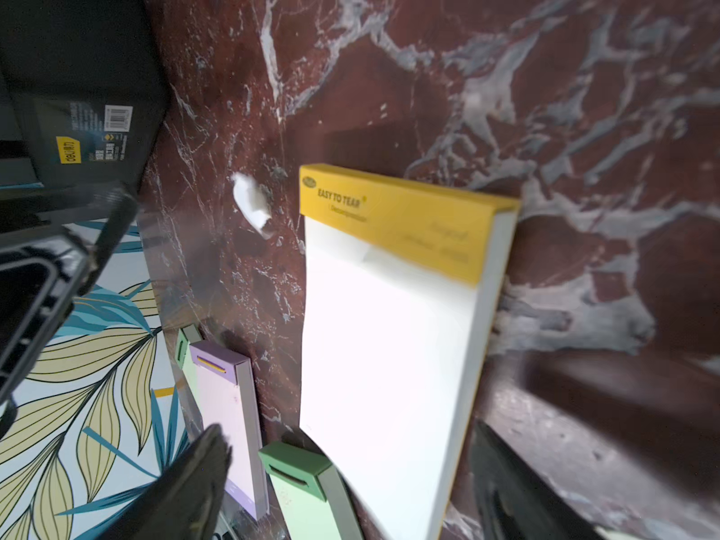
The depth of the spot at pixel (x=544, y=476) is 4 in.
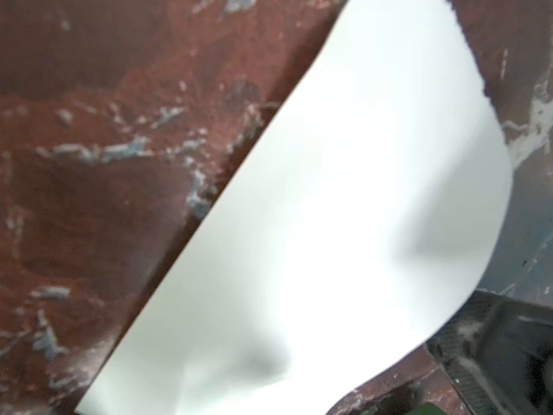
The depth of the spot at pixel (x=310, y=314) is 4 in.
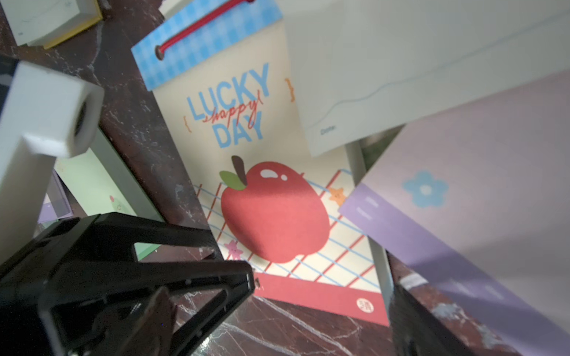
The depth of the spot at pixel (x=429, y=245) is 4 in.
